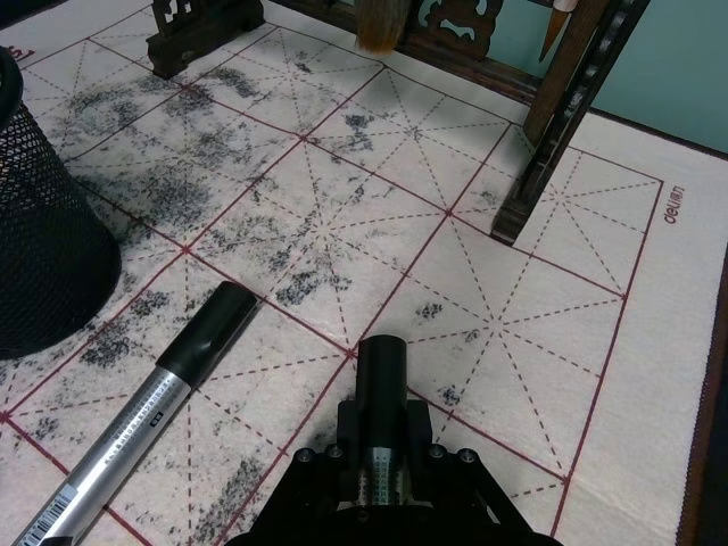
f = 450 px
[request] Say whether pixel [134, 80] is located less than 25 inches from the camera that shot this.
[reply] Yep.
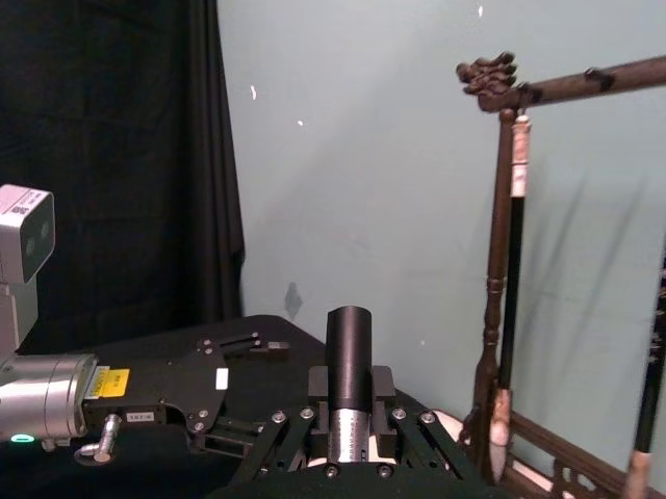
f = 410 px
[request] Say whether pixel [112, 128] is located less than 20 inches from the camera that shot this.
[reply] Nope.
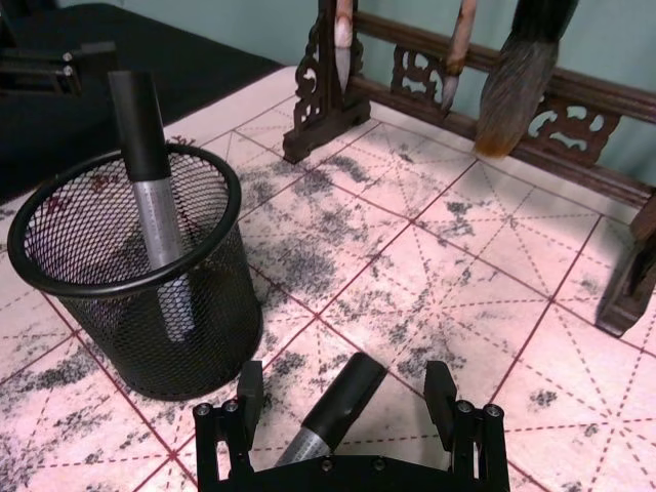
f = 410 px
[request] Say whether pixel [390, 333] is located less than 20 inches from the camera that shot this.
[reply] Yep.
